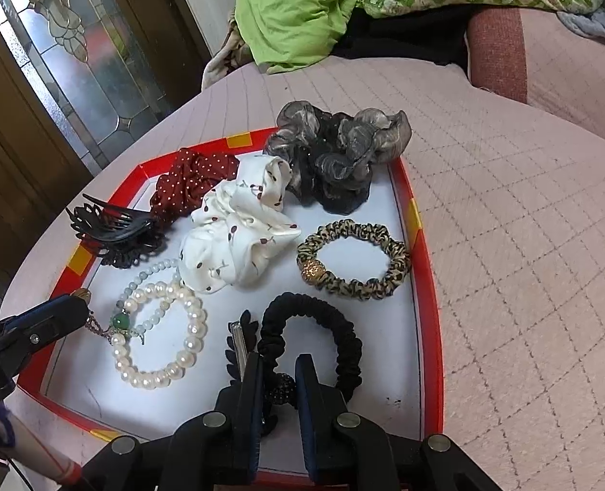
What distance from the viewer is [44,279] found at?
25.4 cm

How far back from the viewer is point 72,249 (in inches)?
10.81

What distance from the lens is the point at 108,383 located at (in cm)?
14.1

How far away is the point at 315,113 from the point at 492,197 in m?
0.151

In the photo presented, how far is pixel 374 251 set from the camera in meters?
0.171

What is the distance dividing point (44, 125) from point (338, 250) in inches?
33.89

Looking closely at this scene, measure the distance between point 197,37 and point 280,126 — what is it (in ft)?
3.150

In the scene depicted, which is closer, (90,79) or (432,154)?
(432,154)

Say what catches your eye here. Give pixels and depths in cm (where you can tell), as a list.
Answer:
- black hair tie (322, 319)
- red tray (427, 262): 12.8 cm

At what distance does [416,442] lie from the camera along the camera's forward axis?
0.217 feet

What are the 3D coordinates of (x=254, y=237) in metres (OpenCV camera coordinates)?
(-0.023, -0.004, 0.137)

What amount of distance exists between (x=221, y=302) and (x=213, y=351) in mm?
31

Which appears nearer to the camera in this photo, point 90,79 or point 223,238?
point 223,238

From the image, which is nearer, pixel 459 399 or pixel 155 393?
pixel 459 399

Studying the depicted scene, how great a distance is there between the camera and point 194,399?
12.9 centimetres

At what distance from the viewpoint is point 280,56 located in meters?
0.467

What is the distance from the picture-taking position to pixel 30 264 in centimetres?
30.9

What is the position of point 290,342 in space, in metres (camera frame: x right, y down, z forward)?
(-0.006, 0.048, 0.141)
